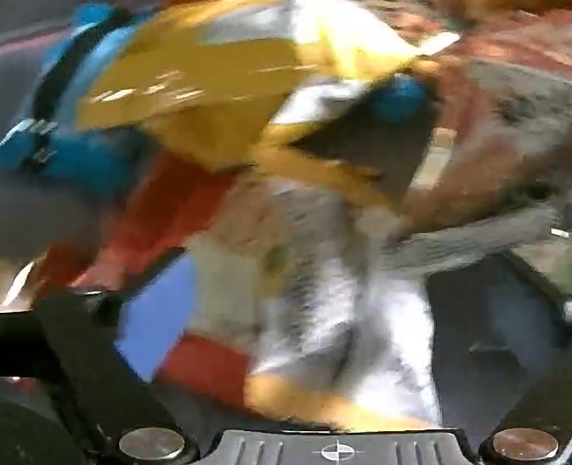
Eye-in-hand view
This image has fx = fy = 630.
The point at (428,449) or the point at (173,158), farther from camera?
Farther: the point at (173,158)
Depth of the point at (240,243) from the viewer?
194 mm.
Say the depth of the point at (410,4).
Around 258 mm.
How far is the point at (536,196) from where the picture was taken?
160 mm.
Estimate how far from the lens the point at (72,371) is.
I'd estimate 81 mm.
Find the depth of the point at (123,107).
Somewhere near 193 mm.
what's the real distance the point at (240,243) to the point at (428,449)
That's roughly 133 mm.
